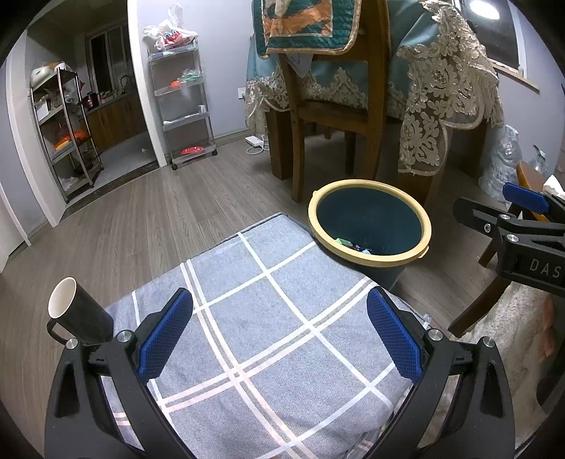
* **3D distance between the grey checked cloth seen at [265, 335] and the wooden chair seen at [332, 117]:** 577mm
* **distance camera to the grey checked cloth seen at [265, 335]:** 278mm
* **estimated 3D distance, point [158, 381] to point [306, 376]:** 209mm
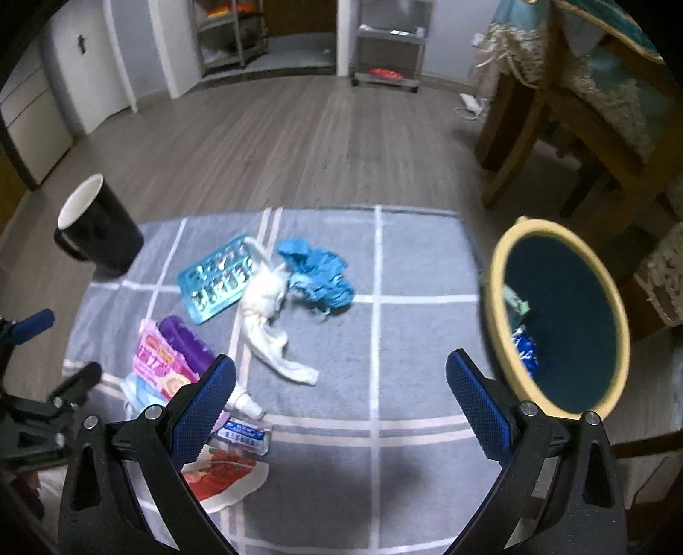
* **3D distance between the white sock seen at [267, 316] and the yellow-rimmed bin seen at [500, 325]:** 203mm
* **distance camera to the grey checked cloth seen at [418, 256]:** 271mm
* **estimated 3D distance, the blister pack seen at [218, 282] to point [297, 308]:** 89mm
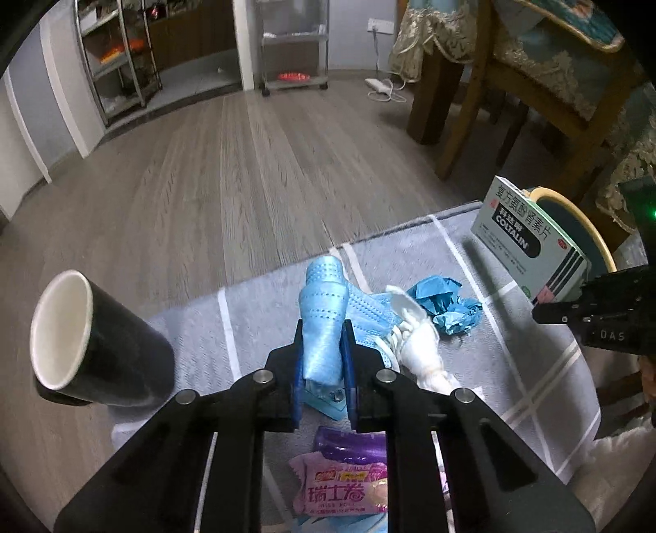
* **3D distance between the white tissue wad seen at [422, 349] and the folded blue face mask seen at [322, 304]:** 96mm
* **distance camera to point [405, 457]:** 43mm
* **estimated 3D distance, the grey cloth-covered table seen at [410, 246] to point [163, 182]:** 791mm
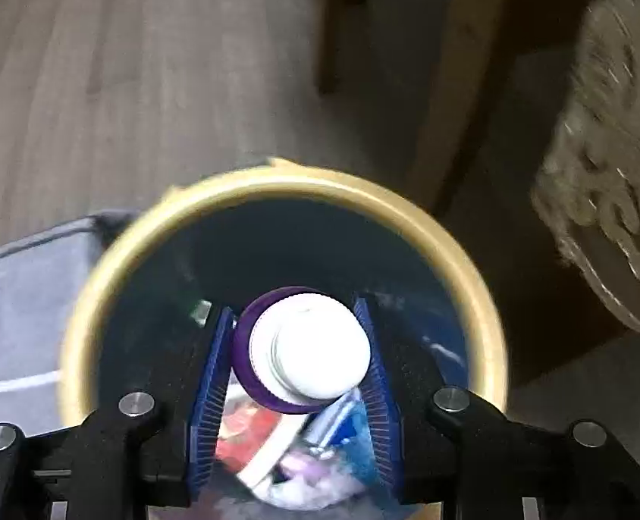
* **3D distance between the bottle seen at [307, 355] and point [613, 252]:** 154mm
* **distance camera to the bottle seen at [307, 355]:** 101mm
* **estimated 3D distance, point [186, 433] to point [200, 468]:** 7mm
